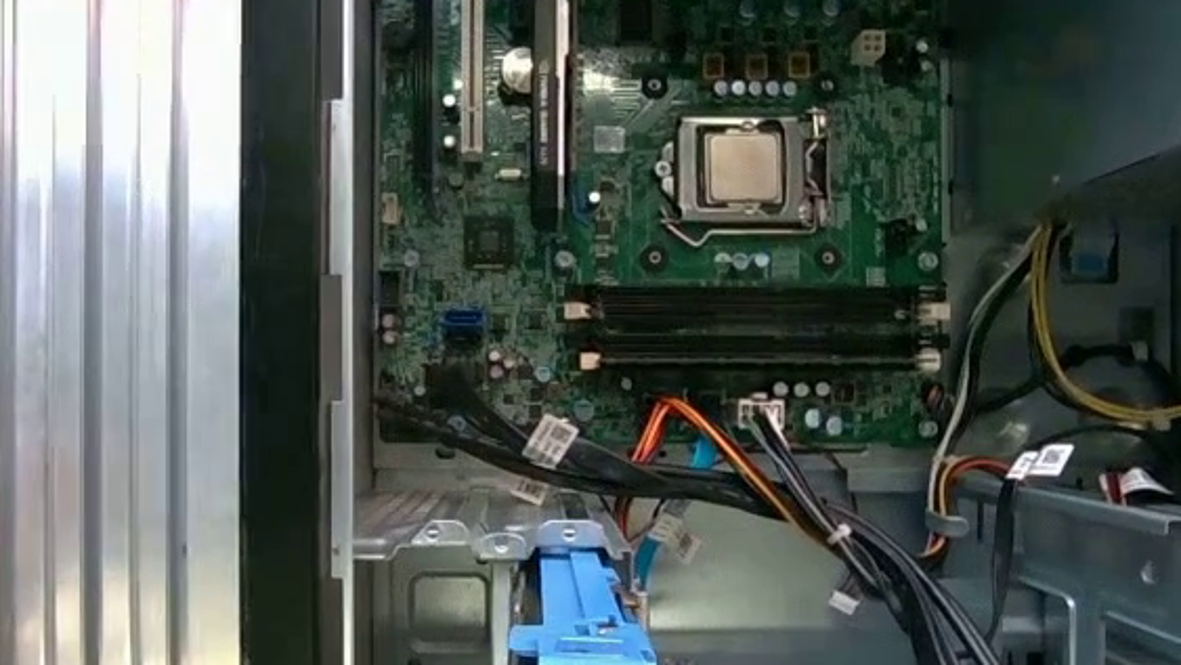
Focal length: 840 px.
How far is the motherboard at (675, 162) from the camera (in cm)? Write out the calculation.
Physical span ≈ 24.4 cm
Endpoints: (376, 162), (940, 162)
Span in the image = 940 − 376 = 564 px
Distance = focal length × physical span / span in the image = 840 × 24.4 / 564 = 36.3 cm
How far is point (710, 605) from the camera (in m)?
0.38
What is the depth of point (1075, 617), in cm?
27.0
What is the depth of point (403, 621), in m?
0.37
